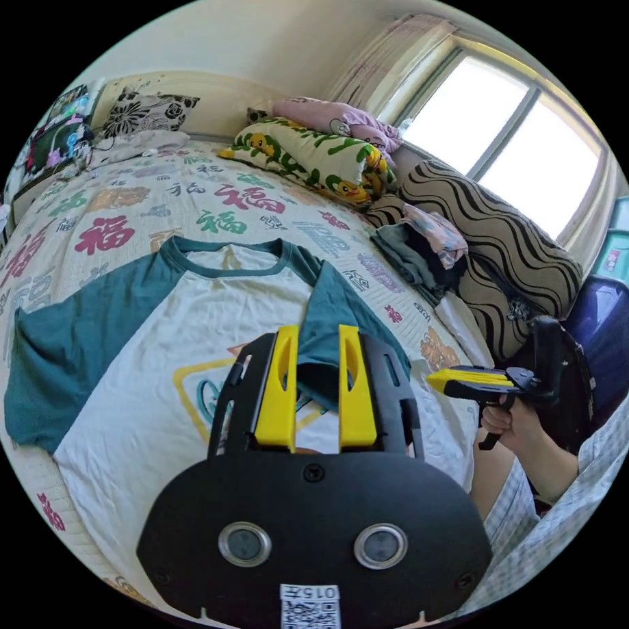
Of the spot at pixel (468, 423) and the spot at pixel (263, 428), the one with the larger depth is the spot at pixel (468, 423).
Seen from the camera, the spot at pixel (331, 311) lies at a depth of 383 millimeters.
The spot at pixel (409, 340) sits 460 millimeters from the camera.
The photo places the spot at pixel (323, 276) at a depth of 428 millimeters.
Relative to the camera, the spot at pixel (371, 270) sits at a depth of 629 millimeters.
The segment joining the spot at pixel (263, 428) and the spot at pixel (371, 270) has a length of 635 millimeters.
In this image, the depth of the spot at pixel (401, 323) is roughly 495 millimeters.
